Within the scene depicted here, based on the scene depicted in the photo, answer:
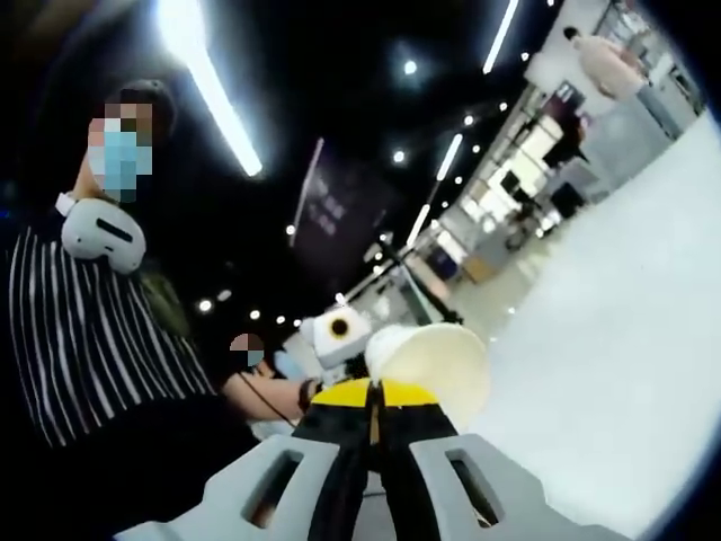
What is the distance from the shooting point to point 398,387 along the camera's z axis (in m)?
0.104

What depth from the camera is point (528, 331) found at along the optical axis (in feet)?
1.825

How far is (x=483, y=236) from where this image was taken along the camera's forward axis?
4948mm

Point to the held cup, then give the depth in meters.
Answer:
[435, 364], 0.121 meters

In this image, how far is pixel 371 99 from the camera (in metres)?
2.153

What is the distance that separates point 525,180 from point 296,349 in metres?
6.960

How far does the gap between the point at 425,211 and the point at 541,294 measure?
5018mm

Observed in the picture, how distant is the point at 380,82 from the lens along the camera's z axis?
2.007 m

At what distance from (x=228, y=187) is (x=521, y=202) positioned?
16.383 ft

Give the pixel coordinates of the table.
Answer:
(608, 339)

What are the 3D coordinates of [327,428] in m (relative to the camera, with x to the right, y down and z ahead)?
(-0.016, 0.053, 0.069)

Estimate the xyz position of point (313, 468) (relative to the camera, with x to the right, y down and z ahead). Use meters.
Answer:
(-0.016, 0.051, 0.046)

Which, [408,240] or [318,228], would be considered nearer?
[318,228]

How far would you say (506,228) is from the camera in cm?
459.6

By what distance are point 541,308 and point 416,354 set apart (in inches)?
27.10

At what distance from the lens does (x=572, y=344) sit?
34.3cm

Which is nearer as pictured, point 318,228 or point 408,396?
point 408,396

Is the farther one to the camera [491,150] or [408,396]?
[491,150]

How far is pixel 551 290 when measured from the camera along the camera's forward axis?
621mm
